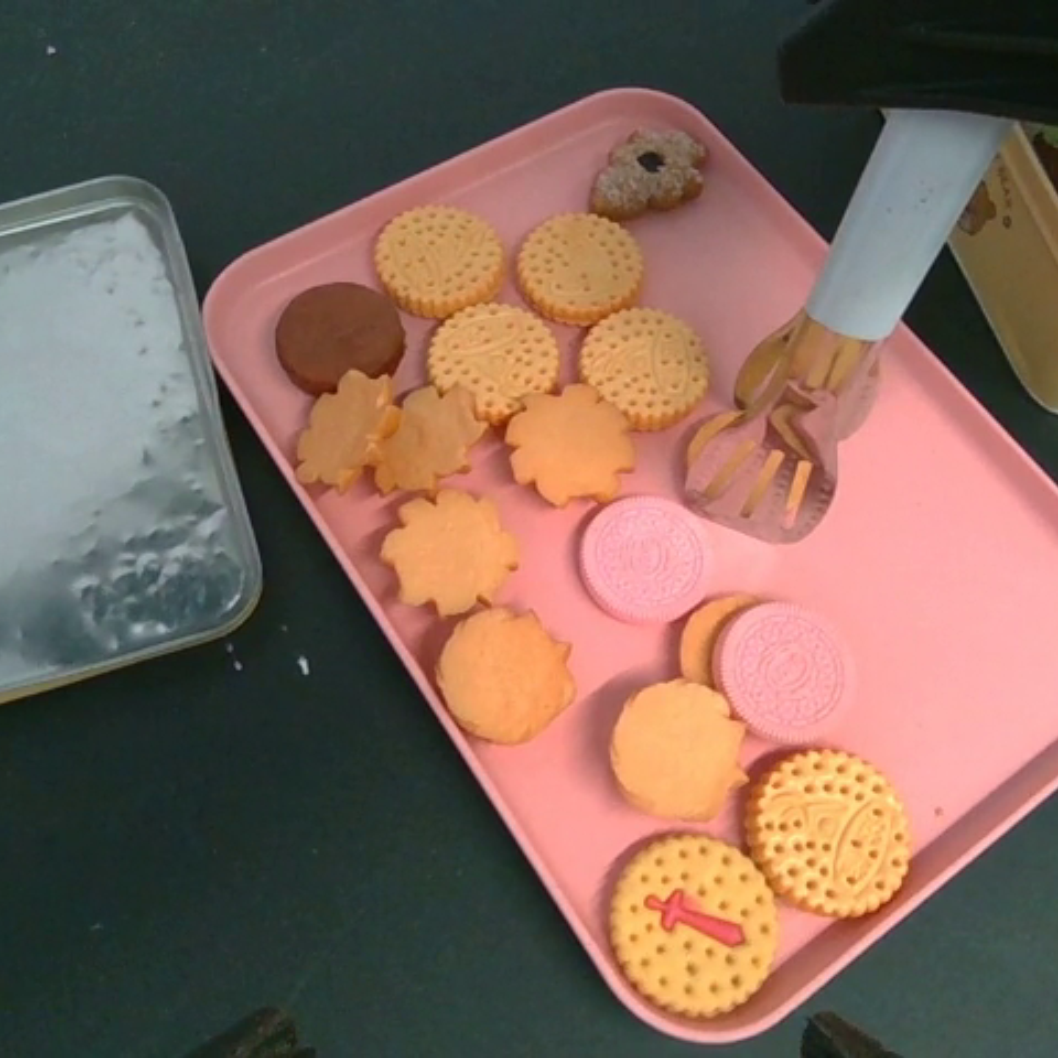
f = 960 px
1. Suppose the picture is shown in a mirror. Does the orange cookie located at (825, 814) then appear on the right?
no
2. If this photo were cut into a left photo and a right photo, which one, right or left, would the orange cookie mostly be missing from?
left
